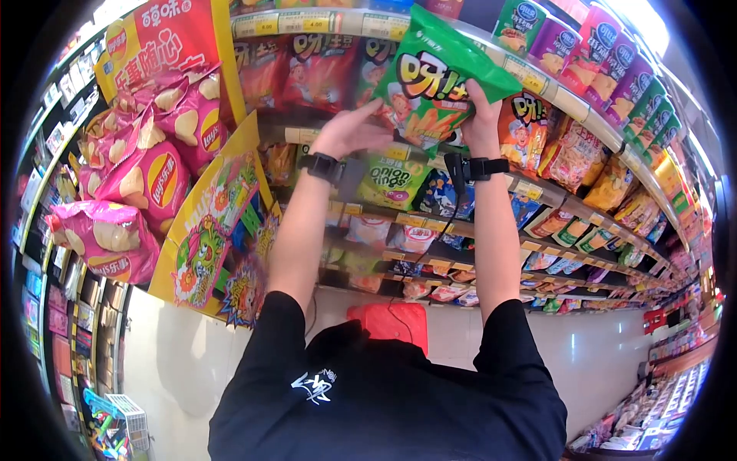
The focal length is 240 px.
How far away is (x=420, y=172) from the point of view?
49.8 centimetres

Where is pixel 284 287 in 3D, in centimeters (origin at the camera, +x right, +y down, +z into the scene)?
(-11.9, 7.2, 30.1)

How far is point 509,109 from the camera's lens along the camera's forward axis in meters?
0.389

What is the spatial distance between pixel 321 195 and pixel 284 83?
0.290 metres

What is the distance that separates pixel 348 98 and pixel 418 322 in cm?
89.5

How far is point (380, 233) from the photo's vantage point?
84.1cm

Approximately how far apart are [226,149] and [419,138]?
311mm

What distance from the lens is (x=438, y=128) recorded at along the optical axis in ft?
1.062

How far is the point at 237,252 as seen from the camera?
46.8 cm

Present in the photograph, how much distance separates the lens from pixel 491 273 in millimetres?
318

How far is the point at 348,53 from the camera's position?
0.361 meters

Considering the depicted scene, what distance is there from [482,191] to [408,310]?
0.772m

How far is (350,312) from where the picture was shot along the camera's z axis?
142.9 cm

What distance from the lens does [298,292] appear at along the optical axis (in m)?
0.308

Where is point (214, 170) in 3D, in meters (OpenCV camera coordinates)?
(-0.237, -0.097, 0.288)

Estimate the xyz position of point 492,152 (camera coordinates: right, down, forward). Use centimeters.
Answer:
(17.9, -12.3, 30.4)

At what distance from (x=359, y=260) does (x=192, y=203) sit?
2.732 feet
